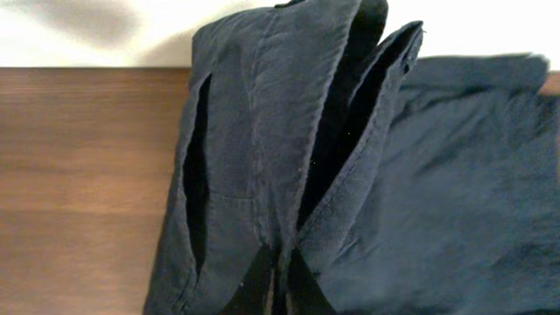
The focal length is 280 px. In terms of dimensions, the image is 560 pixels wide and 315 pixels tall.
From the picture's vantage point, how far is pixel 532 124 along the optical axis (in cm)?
26.1

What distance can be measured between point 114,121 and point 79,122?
3.7 centimetres

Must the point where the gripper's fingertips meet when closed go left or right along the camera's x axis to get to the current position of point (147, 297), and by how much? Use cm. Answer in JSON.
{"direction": "left", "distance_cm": 10.9}

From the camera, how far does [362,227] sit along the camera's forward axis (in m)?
0.25

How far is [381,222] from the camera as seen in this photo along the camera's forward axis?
24.9 cm

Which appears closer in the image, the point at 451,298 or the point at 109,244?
the point at 451,298

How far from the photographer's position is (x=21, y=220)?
0.27m

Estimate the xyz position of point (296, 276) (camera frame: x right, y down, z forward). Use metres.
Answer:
(0.005, 0.030, 0.070)

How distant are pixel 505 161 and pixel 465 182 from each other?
0.04 metres

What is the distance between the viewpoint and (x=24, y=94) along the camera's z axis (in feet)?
0.97

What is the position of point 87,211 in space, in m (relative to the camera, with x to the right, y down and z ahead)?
(-0.179, 0.051, 0.265)

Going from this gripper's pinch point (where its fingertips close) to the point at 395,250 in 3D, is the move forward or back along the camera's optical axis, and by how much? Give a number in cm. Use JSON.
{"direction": "forward", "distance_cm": 15.1}

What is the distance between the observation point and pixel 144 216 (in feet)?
0.85

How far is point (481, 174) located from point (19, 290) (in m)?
0.43

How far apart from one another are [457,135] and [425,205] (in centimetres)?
7.2

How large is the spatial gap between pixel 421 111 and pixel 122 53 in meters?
0.29

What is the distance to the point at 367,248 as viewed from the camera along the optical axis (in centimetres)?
24.4

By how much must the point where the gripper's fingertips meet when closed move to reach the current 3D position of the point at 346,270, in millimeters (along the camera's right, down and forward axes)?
(58, 62, 146)

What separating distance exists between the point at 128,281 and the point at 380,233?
0.741 ft

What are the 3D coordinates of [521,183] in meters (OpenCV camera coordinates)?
(0.220, 0.024, 0.254)

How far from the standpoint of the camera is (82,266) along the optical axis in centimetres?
25.4

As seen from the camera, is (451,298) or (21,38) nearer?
(451,298)

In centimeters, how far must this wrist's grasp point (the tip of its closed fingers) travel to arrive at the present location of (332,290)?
16.9

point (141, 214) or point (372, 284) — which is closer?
point (372, 284)

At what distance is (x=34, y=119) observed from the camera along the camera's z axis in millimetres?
289
